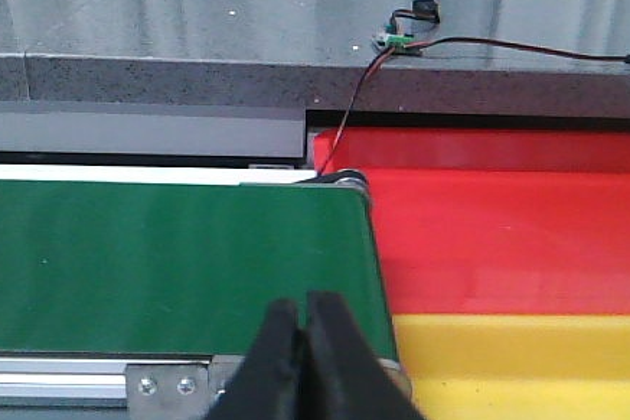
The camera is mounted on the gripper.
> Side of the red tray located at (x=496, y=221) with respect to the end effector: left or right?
Right
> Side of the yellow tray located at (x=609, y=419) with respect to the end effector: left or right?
Right
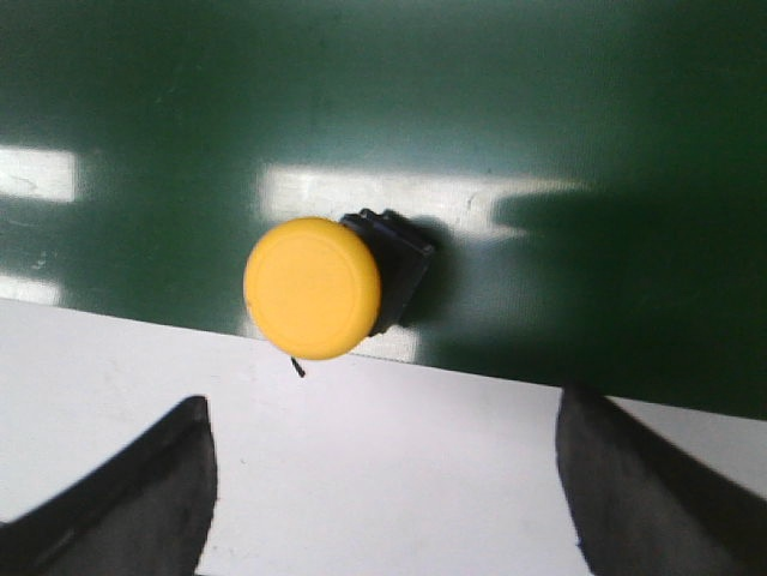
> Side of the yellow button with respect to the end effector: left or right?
Left
